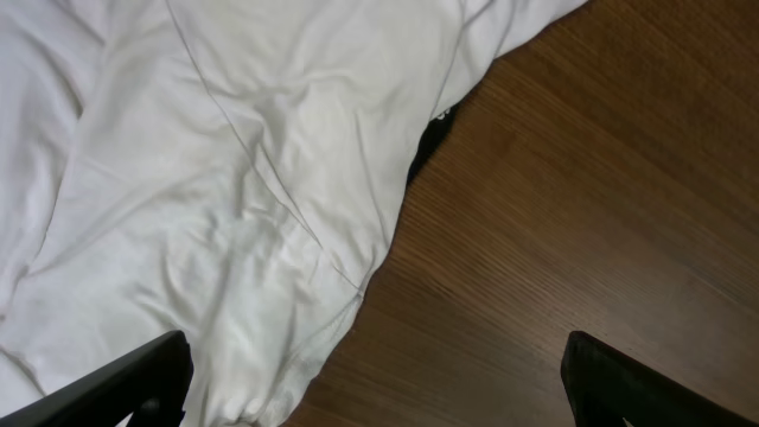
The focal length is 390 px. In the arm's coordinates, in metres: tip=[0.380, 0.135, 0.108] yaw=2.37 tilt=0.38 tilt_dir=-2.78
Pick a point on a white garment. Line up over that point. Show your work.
White garment: pixel (215, 120)
Where the gripper would land: (342, 257)
Gap right in the image ≈ -0.056 m
Gap up in the image ≈ 0.065 m
Image right, in the arm's axes = (cos(yaw), sin(yaw)) = (cos(2.37), sin(2.37)) = (-0.717, 0.697)
Image up, in the arm's axes = (-sin(yaw), cos(yaw)) = (-0.697, -0.717)
Move = gap right × image right + gap up × image up = -0.056 × (-0.717, 0.697) + 0.065 × (-0.697, -0.717) = (-0.005, -0.086) m
New position = tip + move = (0.380, 0.135) + (-0.005, -0.086) = (0.375, 0.049) m
Length of the move = √((-0.005)² + (-0.086)²) = 0.086 m
Lined up already (within 0.02 m)? 0.086 ≥ 0.02, so no
